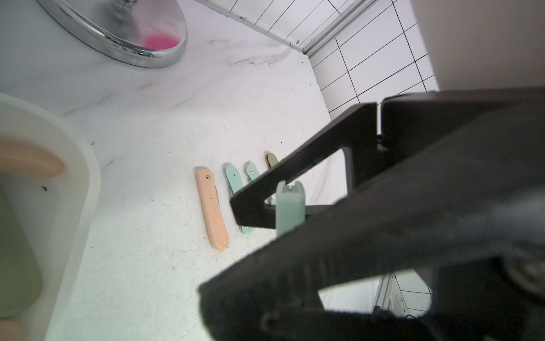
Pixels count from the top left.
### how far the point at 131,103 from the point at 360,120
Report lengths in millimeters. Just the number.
248

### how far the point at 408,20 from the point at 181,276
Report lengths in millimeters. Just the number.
764

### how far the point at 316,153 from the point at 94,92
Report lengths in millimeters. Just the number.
242

